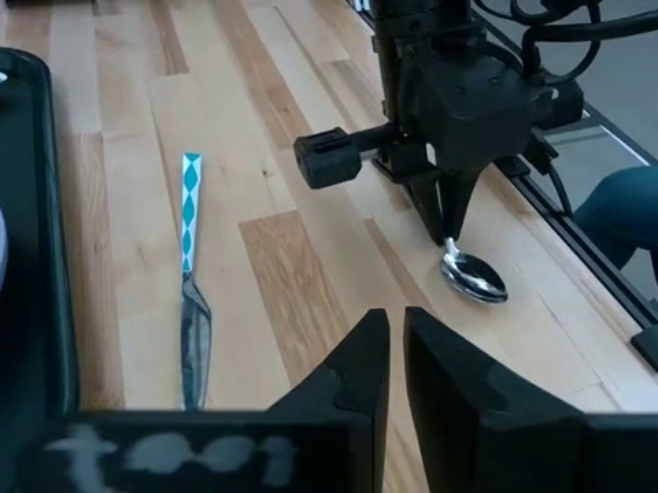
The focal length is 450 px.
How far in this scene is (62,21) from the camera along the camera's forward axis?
1.775 ft

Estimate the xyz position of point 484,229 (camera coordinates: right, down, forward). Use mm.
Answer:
(123, -13, 343)

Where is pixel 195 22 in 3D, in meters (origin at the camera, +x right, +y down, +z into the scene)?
(-0.162, -0.273, 0.554)

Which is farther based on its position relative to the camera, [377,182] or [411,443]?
[377,182]

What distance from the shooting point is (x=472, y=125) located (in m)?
0.219

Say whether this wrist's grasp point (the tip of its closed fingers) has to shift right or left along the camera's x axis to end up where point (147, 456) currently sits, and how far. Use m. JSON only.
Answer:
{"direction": "left", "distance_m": 0.032}

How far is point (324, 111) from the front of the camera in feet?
1.443

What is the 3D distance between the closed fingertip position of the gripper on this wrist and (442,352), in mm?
31

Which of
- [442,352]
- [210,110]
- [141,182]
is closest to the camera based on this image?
[442,352]

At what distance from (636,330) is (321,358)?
0.214m

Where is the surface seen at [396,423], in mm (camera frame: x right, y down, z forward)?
(38, 99, 245)

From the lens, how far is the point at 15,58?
438 millimetres

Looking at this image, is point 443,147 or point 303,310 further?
point 303,310

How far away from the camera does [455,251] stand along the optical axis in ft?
1.044

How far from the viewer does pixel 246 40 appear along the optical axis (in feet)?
1.742

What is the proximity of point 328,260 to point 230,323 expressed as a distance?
0.262 ft

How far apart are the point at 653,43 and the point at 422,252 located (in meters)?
3.399

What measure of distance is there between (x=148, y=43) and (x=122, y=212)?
271mm

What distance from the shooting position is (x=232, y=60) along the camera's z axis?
49.8 centimetres

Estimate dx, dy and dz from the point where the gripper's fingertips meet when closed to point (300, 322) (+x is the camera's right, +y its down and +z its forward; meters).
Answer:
(-0.035, 0.028, 0.177)

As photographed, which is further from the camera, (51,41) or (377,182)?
(51,41)

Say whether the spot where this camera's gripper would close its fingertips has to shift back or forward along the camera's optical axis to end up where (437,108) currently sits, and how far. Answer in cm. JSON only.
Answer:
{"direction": "forward", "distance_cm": 12.1}

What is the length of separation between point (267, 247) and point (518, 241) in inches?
7.53

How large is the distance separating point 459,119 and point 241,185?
0.202 metres

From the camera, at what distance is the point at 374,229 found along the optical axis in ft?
1.112

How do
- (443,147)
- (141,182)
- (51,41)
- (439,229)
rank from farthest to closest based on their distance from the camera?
(51,41)
(141,182)
(439,229)
(443,147)

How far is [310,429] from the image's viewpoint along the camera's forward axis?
35 millimetres
